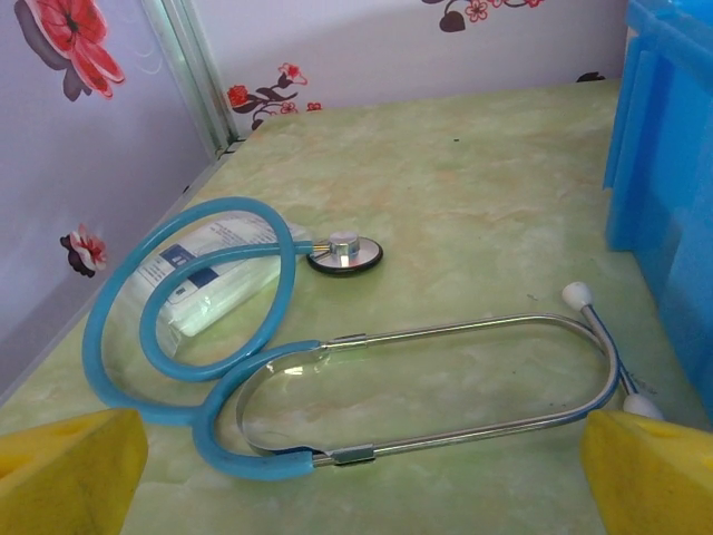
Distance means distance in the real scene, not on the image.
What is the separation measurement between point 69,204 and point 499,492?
0.372 metres

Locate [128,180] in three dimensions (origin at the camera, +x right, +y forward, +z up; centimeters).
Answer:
(-21.7, 41.4, 8.3)

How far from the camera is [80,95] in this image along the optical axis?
1.197 ft

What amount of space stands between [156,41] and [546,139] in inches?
15.50

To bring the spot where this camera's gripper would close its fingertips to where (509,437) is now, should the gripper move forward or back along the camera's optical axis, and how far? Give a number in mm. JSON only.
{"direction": "forward", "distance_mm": 72}

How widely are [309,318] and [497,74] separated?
0.341m

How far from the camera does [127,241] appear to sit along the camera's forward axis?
0.411 meters

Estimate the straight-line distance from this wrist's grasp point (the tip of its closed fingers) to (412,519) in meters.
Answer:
0.082

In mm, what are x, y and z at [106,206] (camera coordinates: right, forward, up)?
(-224, 389, 54)

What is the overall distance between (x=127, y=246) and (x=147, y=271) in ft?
0.577

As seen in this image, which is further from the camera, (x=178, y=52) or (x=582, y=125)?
(x=178, y=52)

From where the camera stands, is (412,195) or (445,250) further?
(412,195)

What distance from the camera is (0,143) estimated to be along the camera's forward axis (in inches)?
11.99

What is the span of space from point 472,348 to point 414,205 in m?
0.130

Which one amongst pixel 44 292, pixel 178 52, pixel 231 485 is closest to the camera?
pixel 231 485

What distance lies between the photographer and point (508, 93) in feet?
1.400

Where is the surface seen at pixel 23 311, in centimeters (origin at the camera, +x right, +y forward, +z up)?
(-24.5, 31.9, -3.3)

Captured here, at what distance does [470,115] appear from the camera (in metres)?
0.403

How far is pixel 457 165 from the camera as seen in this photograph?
1.104ft

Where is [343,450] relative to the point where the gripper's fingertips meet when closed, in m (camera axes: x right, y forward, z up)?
(-0.006, 0.071, -0.040)

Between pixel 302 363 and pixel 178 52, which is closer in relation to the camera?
pixel 302 363

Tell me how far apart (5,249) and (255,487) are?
0.269m

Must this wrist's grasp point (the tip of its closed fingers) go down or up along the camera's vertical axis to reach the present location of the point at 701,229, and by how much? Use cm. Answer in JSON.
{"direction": "up", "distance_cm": 4.3}

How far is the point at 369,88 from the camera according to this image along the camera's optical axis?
1.549ft

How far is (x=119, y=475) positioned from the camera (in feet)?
0.281

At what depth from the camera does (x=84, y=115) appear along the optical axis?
367 millimetres

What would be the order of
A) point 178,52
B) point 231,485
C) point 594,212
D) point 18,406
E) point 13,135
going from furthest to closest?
1. point 178,52
2. point 13,135
3. point 594,212
4. point 18,406
5. point 231,485
